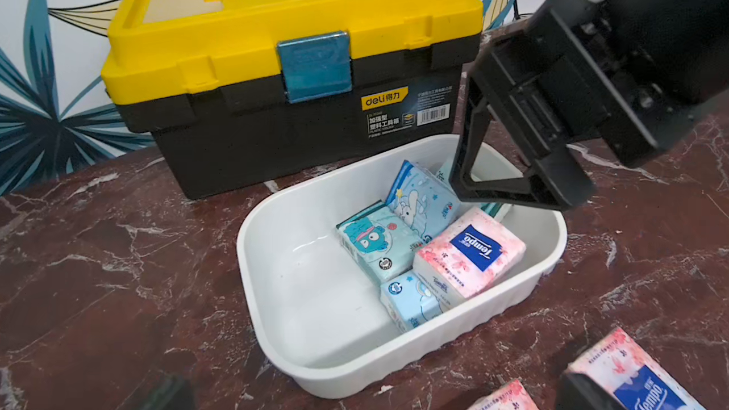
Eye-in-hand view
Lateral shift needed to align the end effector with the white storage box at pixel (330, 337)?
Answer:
left: 3.4 cm
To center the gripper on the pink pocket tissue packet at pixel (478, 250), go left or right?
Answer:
right
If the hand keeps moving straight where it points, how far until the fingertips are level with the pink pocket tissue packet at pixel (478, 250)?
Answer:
17.4 cm
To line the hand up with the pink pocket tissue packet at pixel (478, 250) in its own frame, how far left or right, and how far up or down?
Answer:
right: 8.0 cm, then down: 9.3 cm
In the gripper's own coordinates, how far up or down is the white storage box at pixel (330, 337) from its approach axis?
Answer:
down: 16.1 cm
